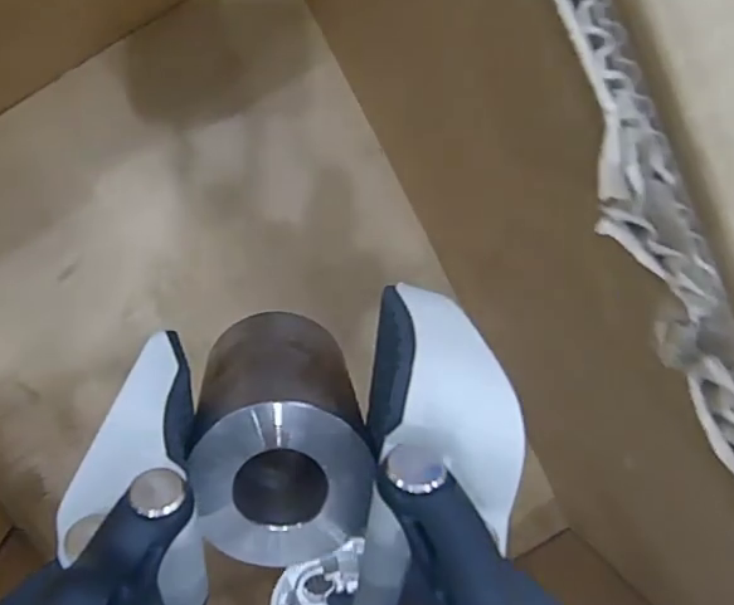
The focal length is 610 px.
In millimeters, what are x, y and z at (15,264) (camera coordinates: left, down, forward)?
(145, -13, 235)

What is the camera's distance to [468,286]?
256mm

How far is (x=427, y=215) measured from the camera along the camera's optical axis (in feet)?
0.84

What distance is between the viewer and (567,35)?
0.11 metres

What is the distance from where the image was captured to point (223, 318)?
0.845 feet

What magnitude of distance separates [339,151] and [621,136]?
157 millimetres

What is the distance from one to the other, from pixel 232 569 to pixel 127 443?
0.21 metres

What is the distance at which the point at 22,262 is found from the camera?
0.23m

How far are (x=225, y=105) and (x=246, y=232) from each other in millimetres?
52

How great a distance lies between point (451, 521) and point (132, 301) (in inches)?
7.92

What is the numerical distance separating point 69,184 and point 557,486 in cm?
25.3

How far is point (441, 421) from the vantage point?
100mm

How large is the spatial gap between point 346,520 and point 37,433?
7.42 inches

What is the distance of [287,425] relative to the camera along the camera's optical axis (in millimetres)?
116

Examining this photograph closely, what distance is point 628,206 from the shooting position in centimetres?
12.1

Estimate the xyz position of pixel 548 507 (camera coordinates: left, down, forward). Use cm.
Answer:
(-8.6, 10.4, 31.0)

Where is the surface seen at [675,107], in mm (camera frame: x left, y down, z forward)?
(-52, -32, 109)

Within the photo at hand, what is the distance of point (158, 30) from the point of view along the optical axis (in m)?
0.23
